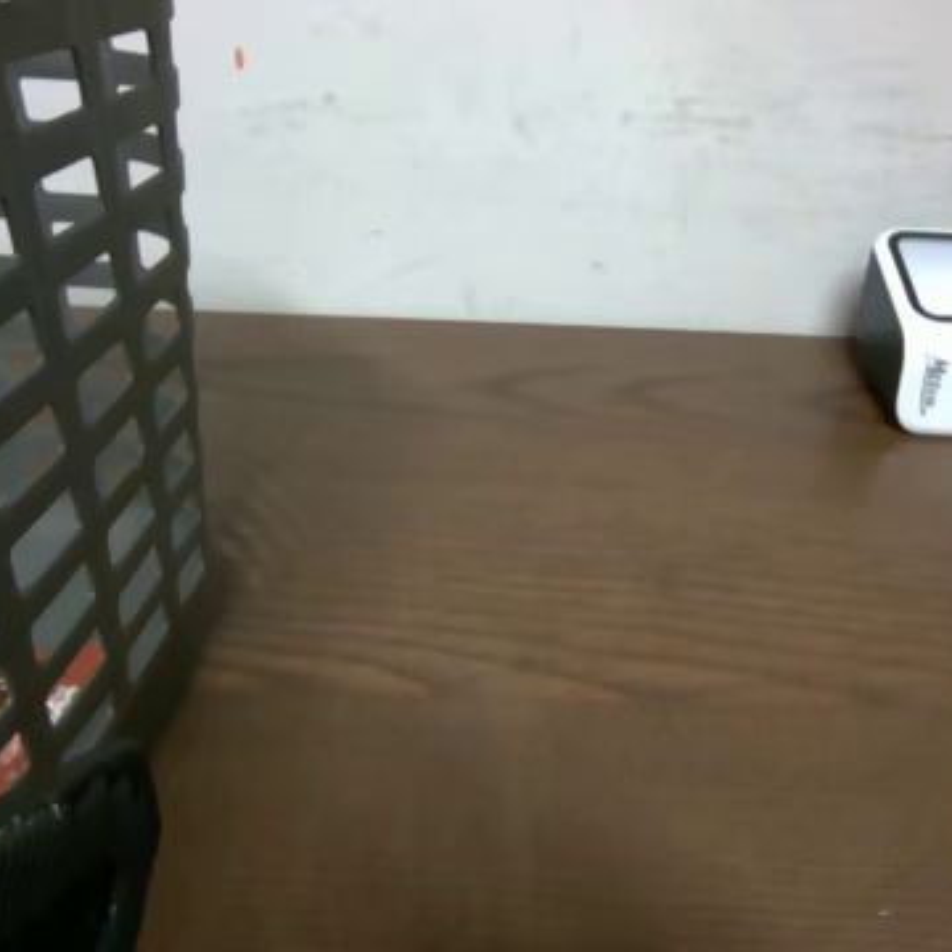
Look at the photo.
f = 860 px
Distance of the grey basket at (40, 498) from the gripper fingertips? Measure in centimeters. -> roughly 15.6 centimetres
